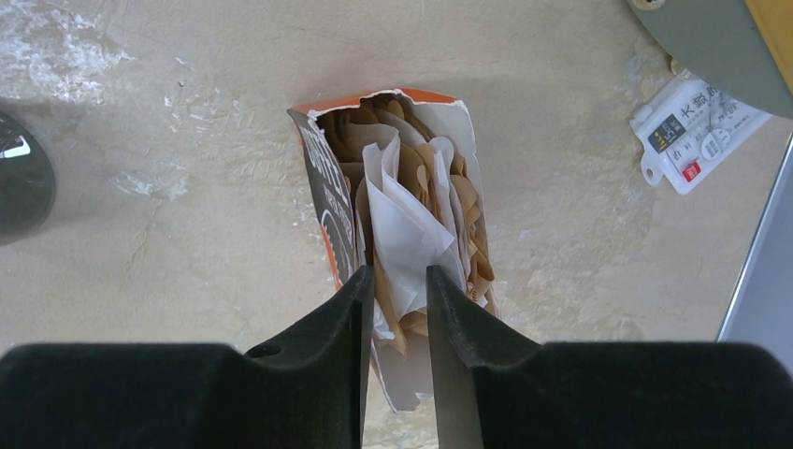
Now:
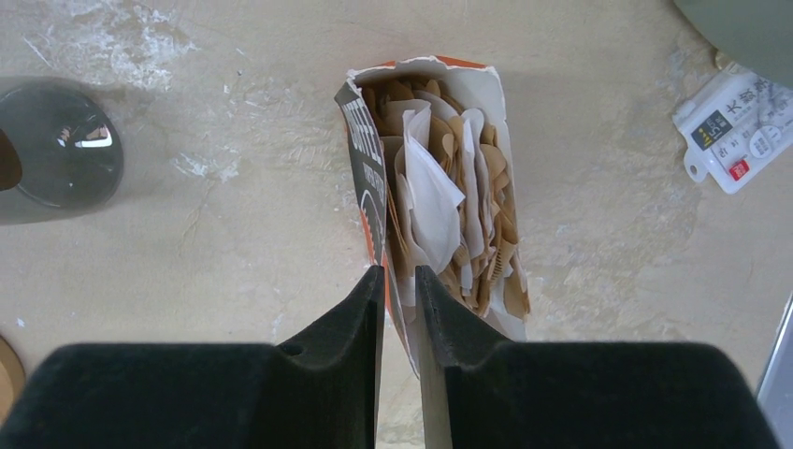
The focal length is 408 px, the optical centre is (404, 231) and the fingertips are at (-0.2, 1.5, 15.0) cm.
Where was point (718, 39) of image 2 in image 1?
[673, 47]
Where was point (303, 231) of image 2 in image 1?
[261, 247]
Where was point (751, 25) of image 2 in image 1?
[703, 40]
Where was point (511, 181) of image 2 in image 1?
[482, 212]
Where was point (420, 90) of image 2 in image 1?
[381, 109]
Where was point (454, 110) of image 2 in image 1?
[422, 136]
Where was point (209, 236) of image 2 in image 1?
[160, 256]
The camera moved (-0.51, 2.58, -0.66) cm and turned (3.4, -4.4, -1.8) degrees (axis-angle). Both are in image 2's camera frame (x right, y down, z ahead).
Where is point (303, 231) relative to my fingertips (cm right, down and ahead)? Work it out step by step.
Match in image 1: (261, 247)
Lens distortion: small
Corrected for the turn = (261, 247) rotated by (-3.4, 4.4, 1.8) degrees = (294, 267)
Disparity in y = 267 - 231 = 36 px
Pixels from centre = 267 - 231 = 36 px
Depth = (focal length * move down - pixels from centre * move ahead) / disparity = (408 * 2.58 - 36 * (-0.66)) / 36 = (1052.64 - (-23.76)) / 36 = 1076.4 / 36 = 29.9 cm
Right of the camera = (x - centre x) * depth / focal length = (303 - 404) * 29.9 / 408 = -7.4 cm
Down from the camera = (y - centre y) * depth / focal length = (231 - 231) * 29.9 / 408 = 0.0 cm
Offset = (right, down, depth) - fingertips = (-7.4, 0.0, 29.9) - (-0.2, 1.5, 15.0) = (-7.2, -1.5, 14.9) cm
Would closing now pinch that exact spot? no
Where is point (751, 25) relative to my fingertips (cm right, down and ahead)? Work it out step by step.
Match in image 1: (703, 40)
Lens distortion: small
Corrected for the turn = (703, 40) rotated by (-3.4, 4.4, 1.8) degrees = (751, 68)
Disparity in y = 68 - 25 = 43 px
Pixels from centre = 68 - 231 = -163 px
Depth = (focal length * move down - pixels from centre * move ahead) / disparity = (408 * 2.58 - (-163) * (-0.66)) / 43 = (1052.64 - 107.58) / 43 = 945.06 / 43 = 22.0 cm
Right of the camera: about 19.0 cm
Down from the camera: about -11.3 cm
Offset = (right, down, depth) - fingertips = (19.0, -11.3, 22.0) - (-0.2, 1.5, 15.0) = (19.2, -12.8, 7.0) cm
Would closing now pinch that exact spot? no
